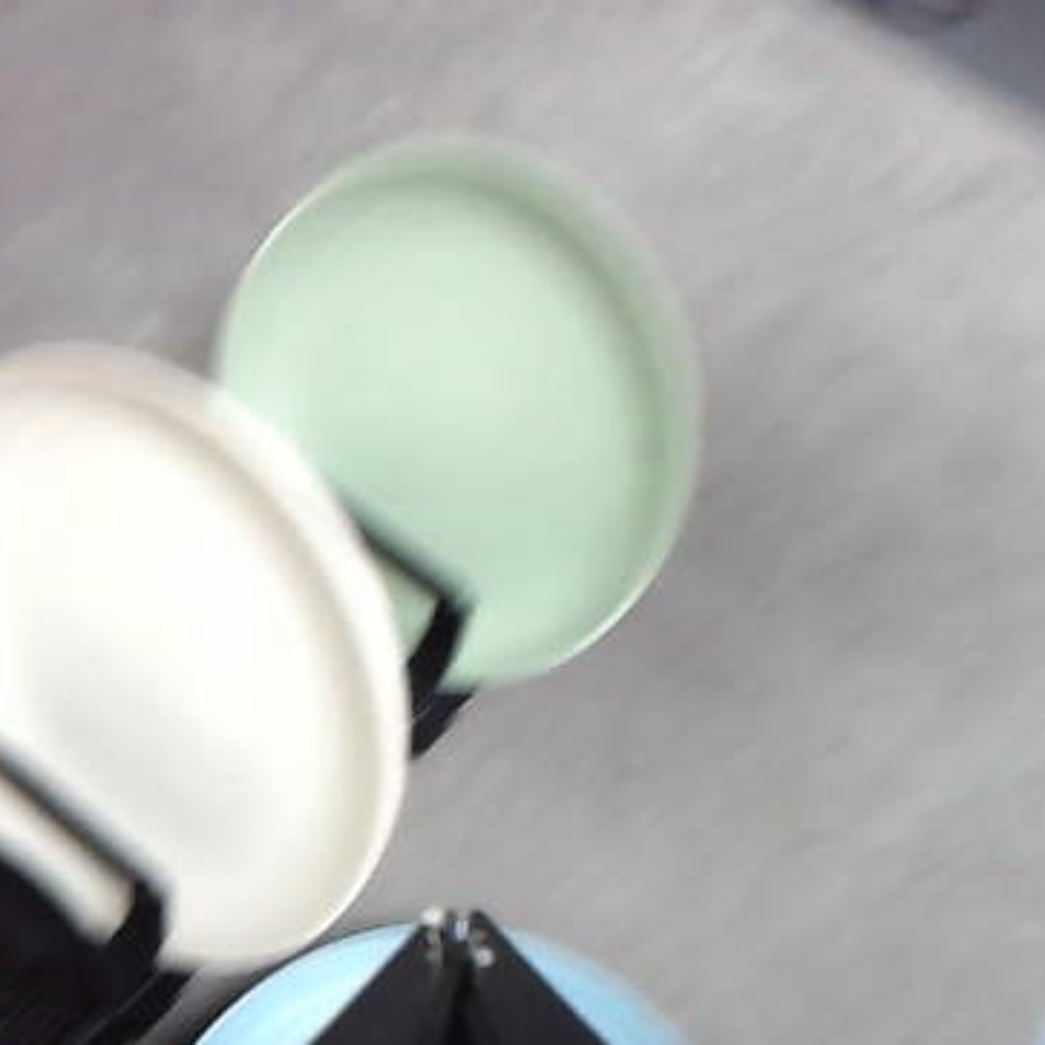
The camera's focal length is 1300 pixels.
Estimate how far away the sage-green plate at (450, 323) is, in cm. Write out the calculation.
Actual span: about 19.4 cm
Edges: (331, 180), (641, 592)
Apparent span = sqrt((641 - 331)^2 + (592 - 180)^2) = 516 px
Distance = focal length * actual span / apparent span = 1300 * 19.4 / 516 = 48.9 cm
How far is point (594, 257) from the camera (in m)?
0.470
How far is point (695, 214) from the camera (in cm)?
75.0
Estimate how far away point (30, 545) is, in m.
0.442
